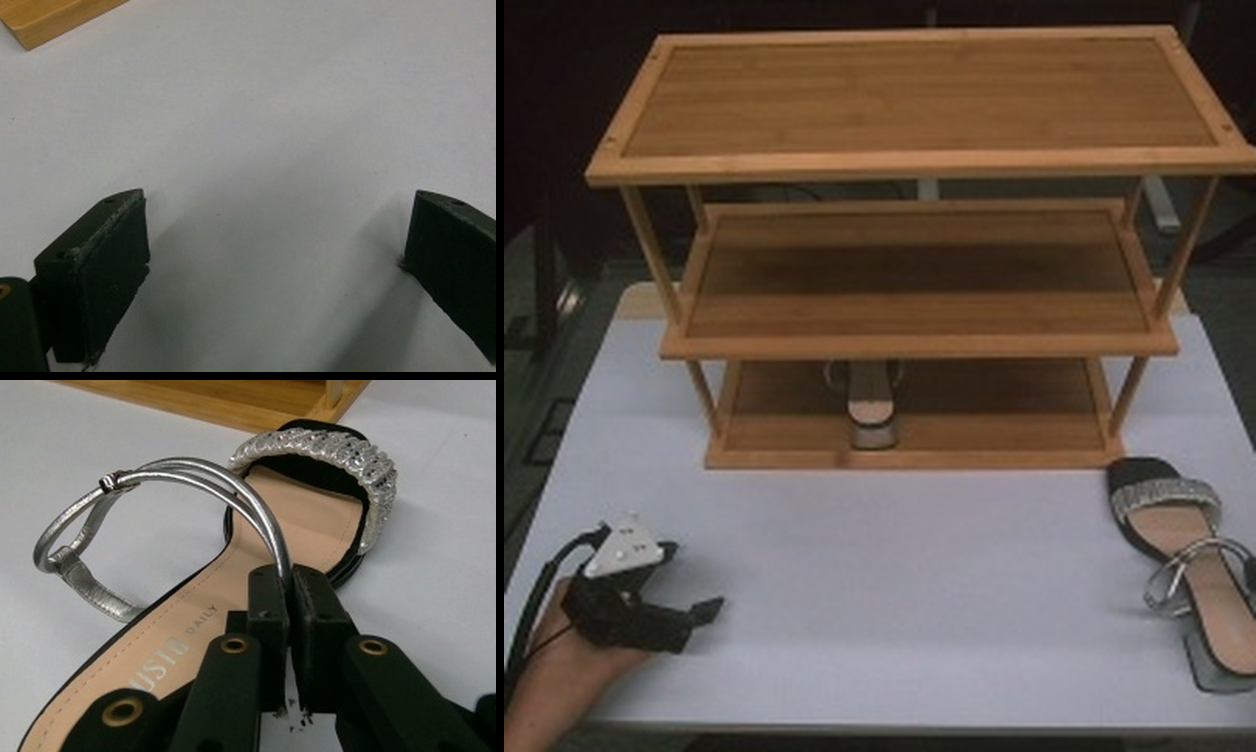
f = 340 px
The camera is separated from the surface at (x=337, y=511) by 18.3 centimetres.
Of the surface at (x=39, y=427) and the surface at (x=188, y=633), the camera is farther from the surface at (x=39, y=427).
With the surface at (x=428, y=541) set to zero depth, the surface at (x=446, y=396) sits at 6.8 centimetres.
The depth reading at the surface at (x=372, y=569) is 18.0 centimetres.
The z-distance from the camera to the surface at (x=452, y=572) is 17.1 centimetres.
